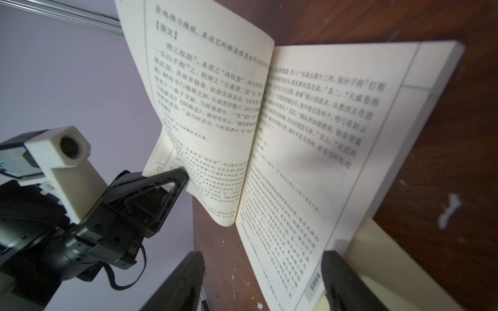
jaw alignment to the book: Right by 3 centimetres; up by 5 centimetres.
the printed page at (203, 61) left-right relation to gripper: Left.
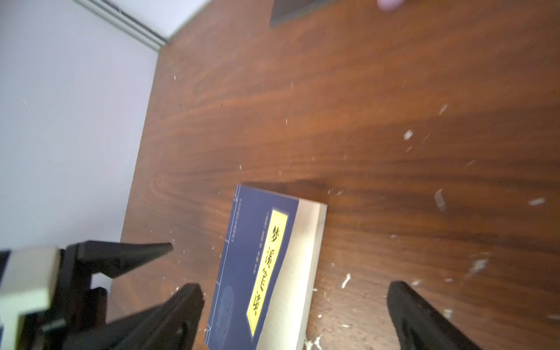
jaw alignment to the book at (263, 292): Left by 2 centimetres; down by 10 centimetres.
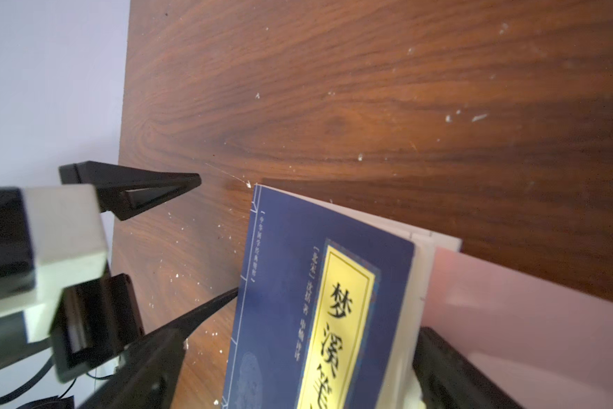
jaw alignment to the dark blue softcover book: Right by 2 centimetres; up by 0 centimetres.
